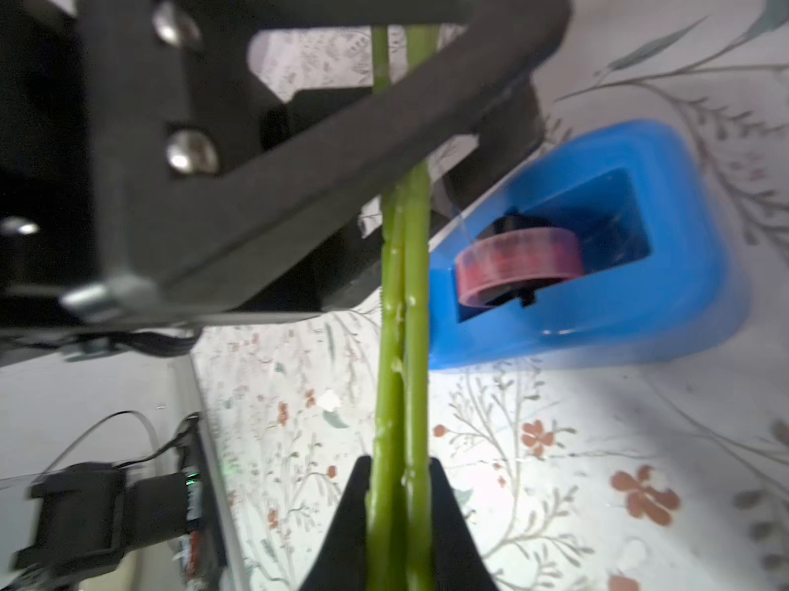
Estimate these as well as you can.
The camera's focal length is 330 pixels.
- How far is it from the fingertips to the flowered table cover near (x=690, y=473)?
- The flowered table cover is 8.8 cm away.
